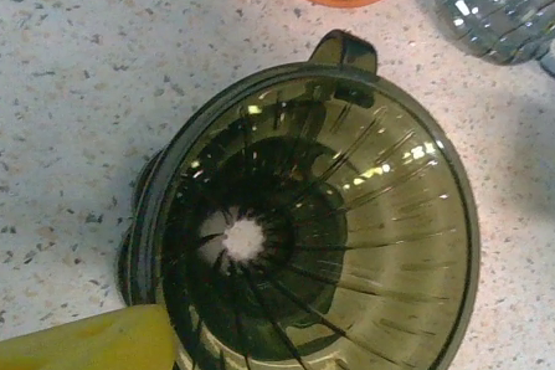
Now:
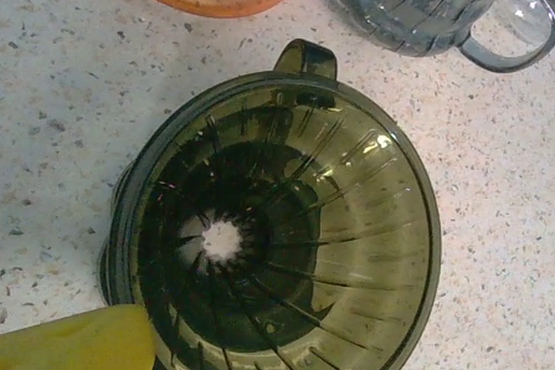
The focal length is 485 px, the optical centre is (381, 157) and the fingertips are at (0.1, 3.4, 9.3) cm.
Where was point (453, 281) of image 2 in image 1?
[511, 288]
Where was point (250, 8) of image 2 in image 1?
[352, 1]
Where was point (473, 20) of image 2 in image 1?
out of view
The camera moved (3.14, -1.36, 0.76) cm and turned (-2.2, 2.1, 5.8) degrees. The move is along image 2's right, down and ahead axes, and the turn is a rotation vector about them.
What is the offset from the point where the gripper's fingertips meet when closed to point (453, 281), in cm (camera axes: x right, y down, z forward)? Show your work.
In image 1: (511, 288)
Lens distortion: small
Without the rotation = (511, 288) rotated by (2.2, -2.1, -5.8) degrees = (502, 255)
Disparity in x = 502 - 453 = 49 px
Pixels from centre = 502 - 381 = 121 px
Depth = (focal length × move right - pixels from centre × move ahead) / disparity = (485 × 3.14 - 121 × 0.76) / 49 = (1522.9 - 91.96) / 49 = 1430.94 / 49 = 29.2 cm
Right of the camera = (x - centre x) × depth / focal length = (453 - 381) × 29.2 / 485 = 4.3 cm
Down from the camera = (y - centre y) × depth / focal length = (281 - 157) × 29.2 / 485 = 7.5 cm
Offset = (right, down, depth) - fingertips = (4.3, 7.5, 29.2) - (0.1, 3.4, 9.3) = (4.2, 4.1, 19.9) cm
Would closing now pinch that exact spot? no
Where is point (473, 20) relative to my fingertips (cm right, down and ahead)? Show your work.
In image 1: out of view, so can't triangulate
Depth ≈ 25.9 cm
Right of the camera = (x - centre x) × depth / focal length = (473 - 381) × 25.9 / 485 = 4.9 cm
Down from the camera = (y - centre y) × depth / focal length = (20 - 157) × 25.9 / 485 = -7.3 cm
Offset = (right, down, depth) - fingertips = (4.9, -7.3, 25.9) - (0.1, 3.4, 9.3) = (4.8, -10.7, 16.6) cm
Would closing now pinch that exact spot? no
